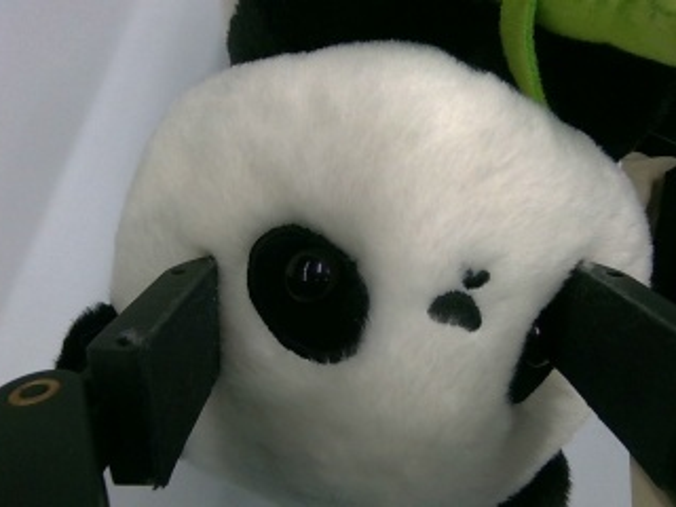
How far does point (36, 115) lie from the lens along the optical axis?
20.1 centimetres

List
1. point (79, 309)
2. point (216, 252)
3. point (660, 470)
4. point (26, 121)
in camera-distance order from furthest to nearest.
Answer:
point (26, 121)
point (79, 309)
point (216, 252)
point (660, 470)

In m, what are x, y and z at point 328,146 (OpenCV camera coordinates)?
(-0.002, -0.019, 0.081)

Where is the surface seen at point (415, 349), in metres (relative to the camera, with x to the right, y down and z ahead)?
(0.013, 0.017, 0.079)

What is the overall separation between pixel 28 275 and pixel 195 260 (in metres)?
0.130

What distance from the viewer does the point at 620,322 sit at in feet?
0.236

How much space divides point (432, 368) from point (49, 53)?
0.226 meters

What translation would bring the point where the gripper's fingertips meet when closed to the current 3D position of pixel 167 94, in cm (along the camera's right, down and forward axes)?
(-8.9, -7.9, 9.4)

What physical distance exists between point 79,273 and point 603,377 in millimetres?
181

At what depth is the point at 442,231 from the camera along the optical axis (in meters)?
0.076

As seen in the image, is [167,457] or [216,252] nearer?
[167,457]

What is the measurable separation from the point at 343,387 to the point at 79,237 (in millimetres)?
151

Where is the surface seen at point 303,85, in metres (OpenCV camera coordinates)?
(-0.006, -0.031, 0.084)

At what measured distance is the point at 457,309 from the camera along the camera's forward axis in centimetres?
7.8

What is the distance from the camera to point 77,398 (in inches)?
2.32

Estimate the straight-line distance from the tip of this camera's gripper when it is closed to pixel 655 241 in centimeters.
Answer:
29.1

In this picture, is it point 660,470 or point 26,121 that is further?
point 26,121

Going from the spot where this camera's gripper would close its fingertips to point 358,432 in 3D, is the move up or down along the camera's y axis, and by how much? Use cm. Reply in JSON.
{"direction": "down", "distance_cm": 2.5}

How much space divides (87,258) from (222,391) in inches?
4.68

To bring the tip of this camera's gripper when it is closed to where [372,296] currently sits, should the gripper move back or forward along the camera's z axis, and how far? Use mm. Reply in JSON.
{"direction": "back", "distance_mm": 33}

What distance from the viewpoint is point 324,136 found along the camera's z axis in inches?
3.19

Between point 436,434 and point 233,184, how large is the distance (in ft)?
0.190

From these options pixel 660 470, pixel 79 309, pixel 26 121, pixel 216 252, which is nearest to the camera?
pixel 660 470

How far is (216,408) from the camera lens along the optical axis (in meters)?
0.098

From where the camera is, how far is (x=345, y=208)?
0.261ft

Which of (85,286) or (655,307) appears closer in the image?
(655,307)

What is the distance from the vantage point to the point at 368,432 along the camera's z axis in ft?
0.267
